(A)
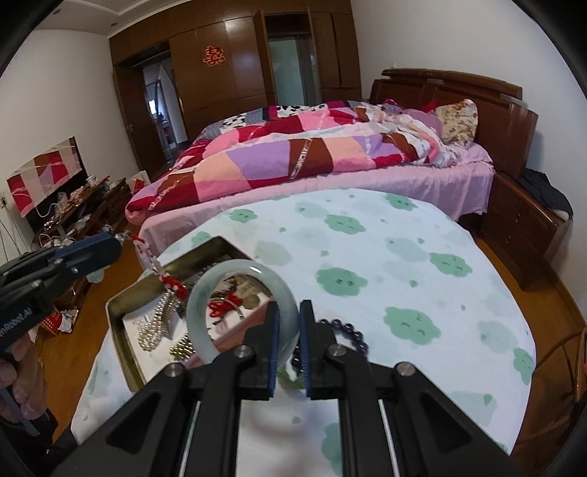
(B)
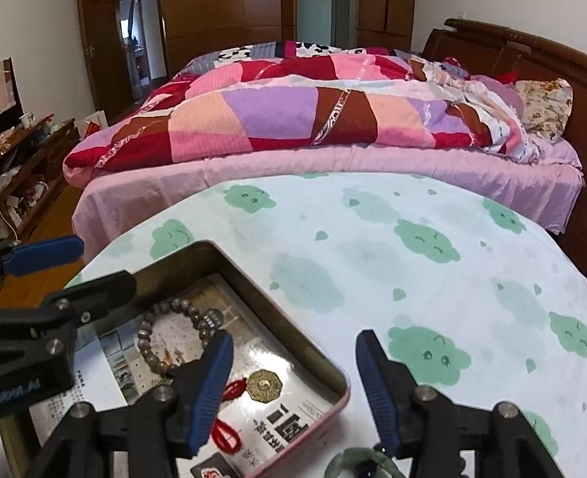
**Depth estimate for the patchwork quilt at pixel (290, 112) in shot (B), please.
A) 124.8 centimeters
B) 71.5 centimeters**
B)

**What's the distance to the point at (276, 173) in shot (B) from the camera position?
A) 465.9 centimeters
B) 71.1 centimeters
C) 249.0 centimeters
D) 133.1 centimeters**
B)

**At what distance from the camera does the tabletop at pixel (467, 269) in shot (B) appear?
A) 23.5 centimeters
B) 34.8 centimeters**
A)

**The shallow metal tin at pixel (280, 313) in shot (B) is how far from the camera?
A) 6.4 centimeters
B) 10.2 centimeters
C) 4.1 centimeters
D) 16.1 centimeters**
D)

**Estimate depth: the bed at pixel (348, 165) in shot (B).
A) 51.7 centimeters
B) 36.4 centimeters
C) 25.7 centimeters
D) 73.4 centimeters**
D)

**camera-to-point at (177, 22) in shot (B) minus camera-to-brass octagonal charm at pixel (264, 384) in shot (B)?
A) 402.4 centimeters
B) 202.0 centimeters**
B)

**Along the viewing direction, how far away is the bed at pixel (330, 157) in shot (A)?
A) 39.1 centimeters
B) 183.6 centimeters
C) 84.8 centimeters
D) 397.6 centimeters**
C)

